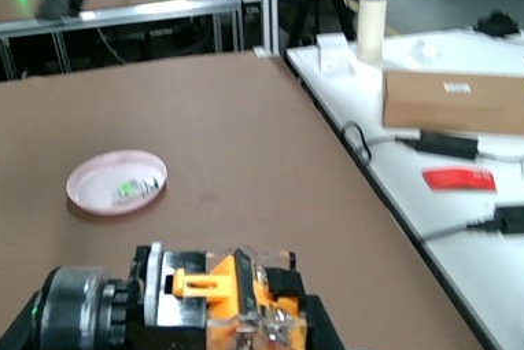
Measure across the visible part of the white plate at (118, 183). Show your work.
Actual span ≈ 18.2 cm
Edge pixels: (68, 192), (166, 173)
Apparent span = √((166 − 68)² + (192 − 173)²) = 100 px
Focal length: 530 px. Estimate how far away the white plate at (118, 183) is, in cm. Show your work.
Distance = focal length × actual span / apparent span = 530 × 18.2 / 100 = 96.5 cm
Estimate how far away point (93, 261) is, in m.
0.82
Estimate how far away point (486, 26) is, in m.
1.54
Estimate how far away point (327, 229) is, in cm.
83.9
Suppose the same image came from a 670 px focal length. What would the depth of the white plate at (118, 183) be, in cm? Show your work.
Distance = focal length × actual span / apparent span = 670 × 18.2 / 100 = 121.9 cm
